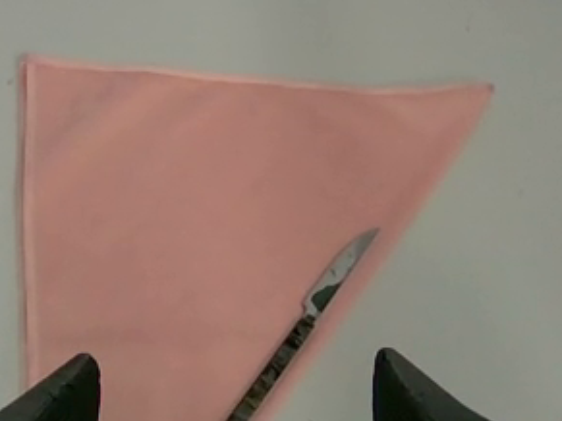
<question>The spot at (78, 416) and the spot at (269, 93): which one is nearer to the camera?</question>
<answer>The closer one is the spot at (78, 416).</answer>
<question>How far away does the spot at (400, 224) sit from the point where this was shot?</question>
<answer>The depth is 687 millimetres.</answer>
<question>the depth at the spot at (182, 394)?</question>
<answer>About 538 millimetres.</answer>
<question>Give the 3D distance separating the spot at (400, 224) and the spot at (526, 333).</question>
<answer>They're about 150 millimetres apart.</answer>
<question>What's the range from the camera to the spot at (526, 333)?</question>
<answer>I'd estimate 687 millimetres.</answer>
<question>How far away from the viewer does the spot at (257, 143) sit?</question>
<answer>Looks like 666 millimetres.</answer>
<question>Quick one: depth of the spot at (298, 16)?</question>
<answer>Its depth is about 756 millimetres.</answer>
<question>What distance separates the spot at (182, 394) from the spot at (298, 16)?</question>
<answer>399 millimetres or so.</answer>
